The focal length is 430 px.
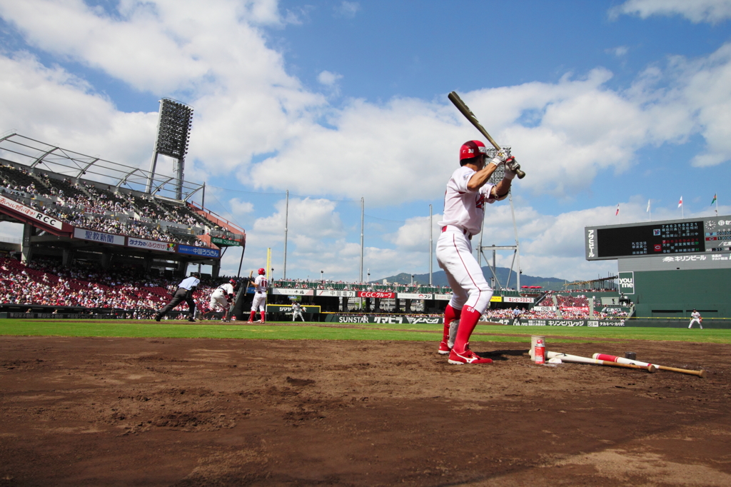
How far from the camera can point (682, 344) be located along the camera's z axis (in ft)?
32.0

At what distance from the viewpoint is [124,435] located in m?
2.11

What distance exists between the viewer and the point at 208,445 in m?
2.01

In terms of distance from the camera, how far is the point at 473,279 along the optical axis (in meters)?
5.20

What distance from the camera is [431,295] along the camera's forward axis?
4862 cm

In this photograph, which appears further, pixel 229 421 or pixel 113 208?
pixel 113 208

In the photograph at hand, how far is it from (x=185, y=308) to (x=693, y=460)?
30179mm

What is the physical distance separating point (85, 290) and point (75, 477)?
31.2 metres

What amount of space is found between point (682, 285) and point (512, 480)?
158ft

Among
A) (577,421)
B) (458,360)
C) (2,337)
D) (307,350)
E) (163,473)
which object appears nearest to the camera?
(163,473)

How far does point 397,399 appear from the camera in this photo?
2977 mm

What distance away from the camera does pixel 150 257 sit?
125 ft

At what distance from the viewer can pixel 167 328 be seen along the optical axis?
432 inches

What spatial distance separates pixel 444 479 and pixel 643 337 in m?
15.3

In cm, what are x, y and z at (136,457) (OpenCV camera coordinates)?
(-98, 92, 185)

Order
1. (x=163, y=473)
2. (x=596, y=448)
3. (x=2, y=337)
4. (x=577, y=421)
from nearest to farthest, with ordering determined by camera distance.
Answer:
1. (x=163, y=473)
2. (x=596, y=448)
3. (x=577, y=421)
4. (x=2, y=337)

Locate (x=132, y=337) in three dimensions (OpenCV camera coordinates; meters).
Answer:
(-4.18, 1.68, 7.71)

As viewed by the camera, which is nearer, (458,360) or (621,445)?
(621,445)

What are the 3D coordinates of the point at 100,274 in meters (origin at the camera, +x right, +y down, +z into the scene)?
(-19.41, 2.27, 31.50)

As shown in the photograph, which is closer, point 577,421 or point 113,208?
point 577,421

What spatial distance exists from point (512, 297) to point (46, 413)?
52.8 m

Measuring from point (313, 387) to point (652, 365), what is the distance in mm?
3599

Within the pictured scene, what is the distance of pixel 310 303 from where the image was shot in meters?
46.4
